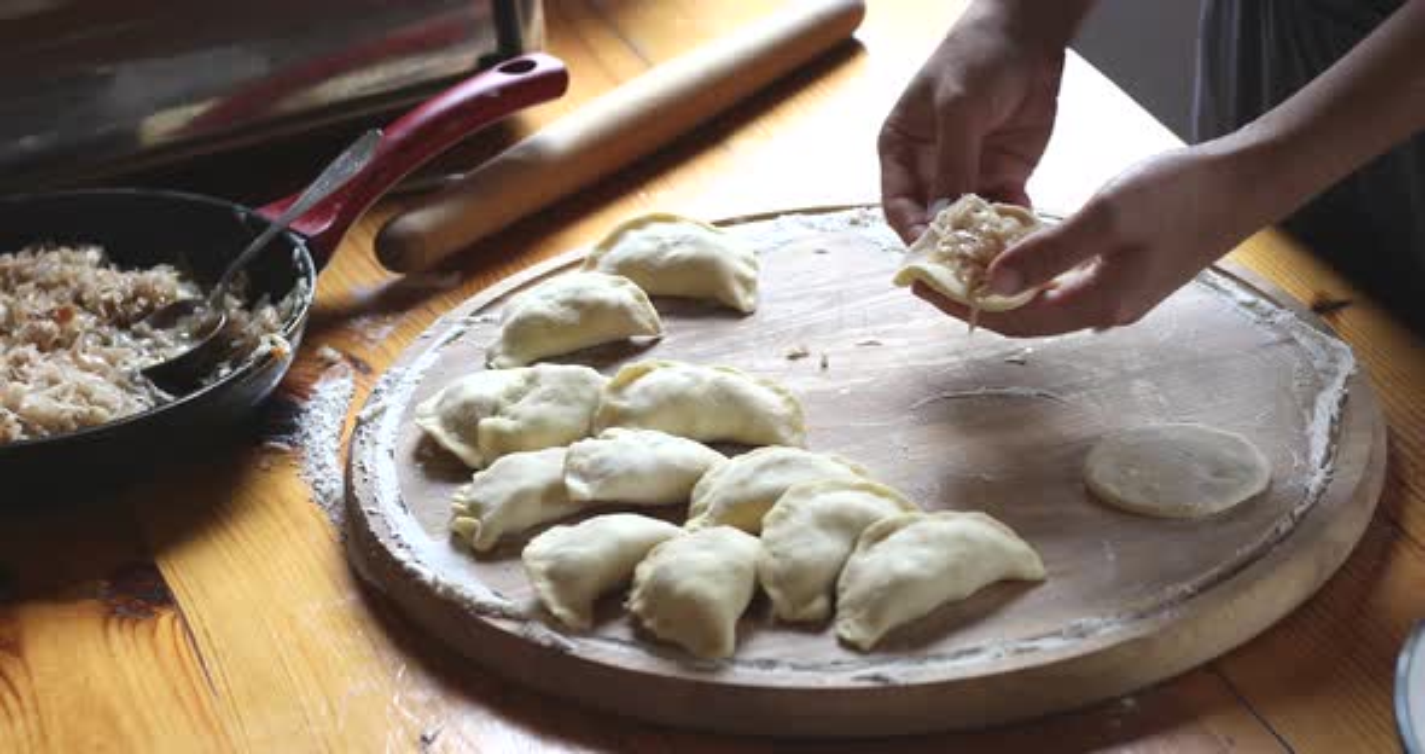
(1) What is the longest measurement of the dumpling with crimped edge located at (x=701, y=404)? In mm, please. Tell me briefly.
Solution: It's 85 mm long.
(2) What is the longest measurement of the round wooden board located at (x=943, y=462)? In mm, please. Tell me briefly.
Solution: It's 426 mm long.
(3) Verify: width of the red pan handle located at (x=428, y=141) > 40 mm? Return a boolean.
Solution: False
(4) Find the real distance, not the image one, between the round wooden board located at (x=943, y=462) and the dumpling with crimped edge located at (x=701, y=404). In mm, please. Tell me briefly.
Solution: My estimate is 104 mm.
